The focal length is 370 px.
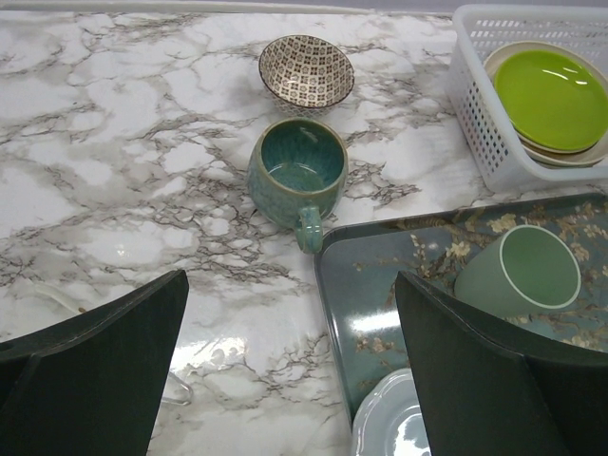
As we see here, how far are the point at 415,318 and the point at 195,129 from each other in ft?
1.338

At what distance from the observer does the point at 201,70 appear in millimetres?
498

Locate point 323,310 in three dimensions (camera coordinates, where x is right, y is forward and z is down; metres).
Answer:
(0.017, 0.380, 0.079)

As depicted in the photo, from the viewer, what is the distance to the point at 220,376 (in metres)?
0.354

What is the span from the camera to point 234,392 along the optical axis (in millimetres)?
350

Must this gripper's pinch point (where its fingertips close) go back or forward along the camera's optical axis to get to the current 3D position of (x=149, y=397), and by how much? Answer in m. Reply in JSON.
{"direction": "back", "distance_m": 0.034}

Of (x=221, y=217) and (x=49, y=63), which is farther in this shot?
(x=49, y=63)

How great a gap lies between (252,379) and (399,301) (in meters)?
0.256

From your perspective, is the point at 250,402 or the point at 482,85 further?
the point at 482,85

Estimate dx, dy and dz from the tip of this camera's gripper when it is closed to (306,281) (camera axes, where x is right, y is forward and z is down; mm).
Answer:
(6, 255, 34)

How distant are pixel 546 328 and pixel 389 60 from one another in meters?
0.426

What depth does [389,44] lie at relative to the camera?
58.1 cm

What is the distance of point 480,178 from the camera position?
502mm

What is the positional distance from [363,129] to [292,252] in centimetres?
20.5

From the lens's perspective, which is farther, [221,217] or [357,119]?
[357,119]

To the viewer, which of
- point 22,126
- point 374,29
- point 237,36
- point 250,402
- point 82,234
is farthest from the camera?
point 374,29

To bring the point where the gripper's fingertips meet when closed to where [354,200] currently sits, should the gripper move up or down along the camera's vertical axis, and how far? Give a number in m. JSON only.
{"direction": "up", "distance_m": 0.057}

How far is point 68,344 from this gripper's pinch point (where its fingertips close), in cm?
8.3

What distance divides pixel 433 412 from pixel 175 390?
0.298 metres

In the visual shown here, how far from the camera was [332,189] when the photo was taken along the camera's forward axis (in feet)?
1.179

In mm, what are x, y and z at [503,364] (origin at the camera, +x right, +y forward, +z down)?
(37, 69, 25)

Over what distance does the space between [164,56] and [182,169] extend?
181 millimetres

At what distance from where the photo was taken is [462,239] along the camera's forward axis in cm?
45.2

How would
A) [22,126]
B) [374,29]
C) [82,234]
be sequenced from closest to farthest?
[82,234], [22,126], [374,29]

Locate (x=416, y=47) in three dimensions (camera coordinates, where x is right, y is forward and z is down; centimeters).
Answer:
(17.5, 58.8, -29.4)

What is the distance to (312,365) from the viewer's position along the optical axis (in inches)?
14.61

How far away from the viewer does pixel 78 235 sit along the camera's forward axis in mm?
384
